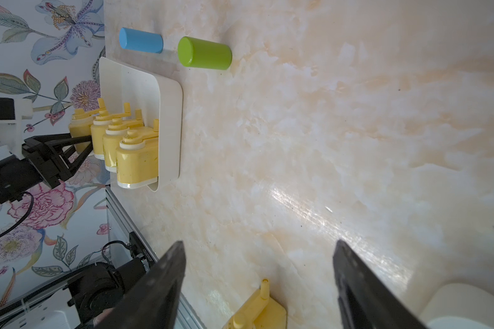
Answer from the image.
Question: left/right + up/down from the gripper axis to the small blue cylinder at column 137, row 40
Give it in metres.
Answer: 0.192 m to the left / 0.066 m up

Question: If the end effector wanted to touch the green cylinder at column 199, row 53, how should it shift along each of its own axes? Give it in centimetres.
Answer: 6.6 cm to the left / 6.0 cm up / 17.8 cm forward

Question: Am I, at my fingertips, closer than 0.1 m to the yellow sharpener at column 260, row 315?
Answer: No

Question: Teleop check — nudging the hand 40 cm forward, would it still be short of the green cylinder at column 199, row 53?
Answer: No

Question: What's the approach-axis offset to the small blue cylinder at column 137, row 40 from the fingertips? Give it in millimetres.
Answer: 290 mm

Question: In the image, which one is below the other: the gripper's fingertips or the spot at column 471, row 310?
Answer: The spot at column 471, row 310

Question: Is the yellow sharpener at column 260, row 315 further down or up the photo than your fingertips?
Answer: Down

